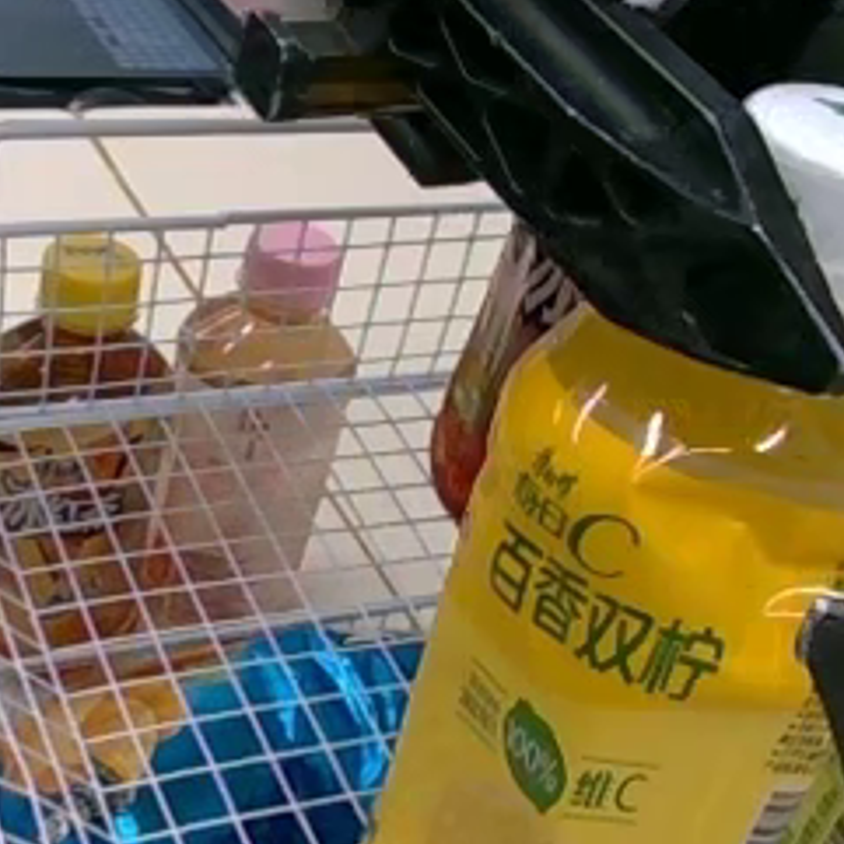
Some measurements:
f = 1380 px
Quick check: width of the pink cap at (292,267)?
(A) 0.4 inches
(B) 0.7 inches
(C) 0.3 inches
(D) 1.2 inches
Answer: D
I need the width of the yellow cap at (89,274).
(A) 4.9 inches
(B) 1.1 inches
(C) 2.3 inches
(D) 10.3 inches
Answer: B
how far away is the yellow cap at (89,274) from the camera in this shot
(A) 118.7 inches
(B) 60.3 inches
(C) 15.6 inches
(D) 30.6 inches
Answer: C
